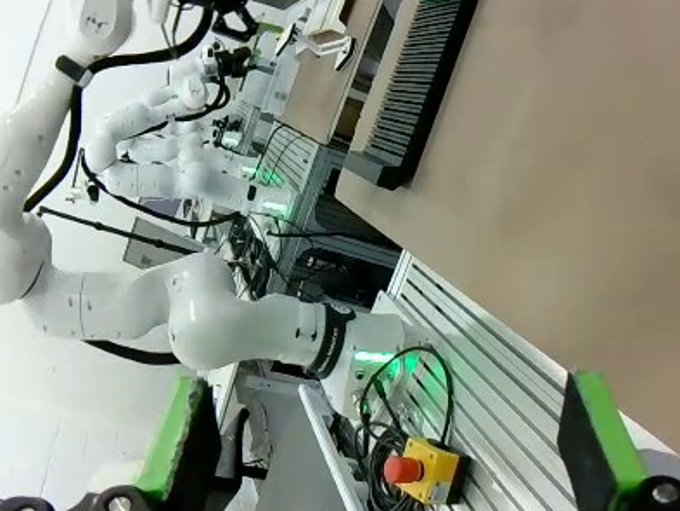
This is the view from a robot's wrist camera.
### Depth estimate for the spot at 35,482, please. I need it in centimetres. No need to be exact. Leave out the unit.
313

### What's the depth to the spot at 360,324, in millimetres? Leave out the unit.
1044

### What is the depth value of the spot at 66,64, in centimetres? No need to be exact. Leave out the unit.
85

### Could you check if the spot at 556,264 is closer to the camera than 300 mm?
No

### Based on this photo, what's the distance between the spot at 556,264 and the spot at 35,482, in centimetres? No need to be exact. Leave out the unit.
350

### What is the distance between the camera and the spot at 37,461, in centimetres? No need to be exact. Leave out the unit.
332

